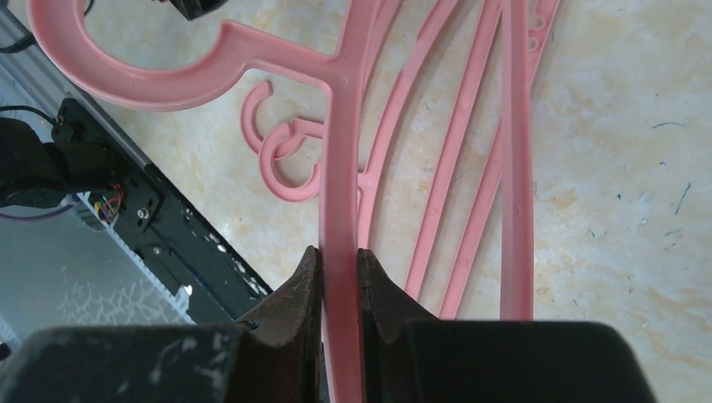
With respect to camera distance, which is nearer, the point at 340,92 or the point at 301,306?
the point at 301,306

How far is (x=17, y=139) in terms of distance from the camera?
0.36 m

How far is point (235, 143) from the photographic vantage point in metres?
0.40

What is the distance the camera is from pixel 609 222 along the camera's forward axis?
0.927 ft

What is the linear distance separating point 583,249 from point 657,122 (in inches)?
4.19

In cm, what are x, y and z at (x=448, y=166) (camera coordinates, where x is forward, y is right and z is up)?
(31.9, 8.1, 3.3)

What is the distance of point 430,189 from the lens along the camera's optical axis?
1.071ft

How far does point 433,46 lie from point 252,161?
21.7 centimetres

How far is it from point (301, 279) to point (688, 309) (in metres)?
0.32

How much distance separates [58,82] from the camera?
0.48 m

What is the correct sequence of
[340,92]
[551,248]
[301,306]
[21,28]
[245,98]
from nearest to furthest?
1. [301,306]
2. [340,92]
3. [551,248]
4. [245,98]
5. [21,28]

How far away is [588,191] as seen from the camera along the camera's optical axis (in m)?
0.28

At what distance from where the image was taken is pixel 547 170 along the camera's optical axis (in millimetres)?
292

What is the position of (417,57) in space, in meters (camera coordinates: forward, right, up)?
(0.312, 0.053, 0.126)

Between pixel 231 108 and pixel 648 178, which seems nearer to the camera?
pixel 648 178

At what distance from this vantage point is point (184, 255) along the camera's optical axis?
453 mm

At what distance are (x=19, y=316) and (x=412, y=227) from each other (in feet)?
2.32

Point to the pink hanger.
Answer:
(340,168)
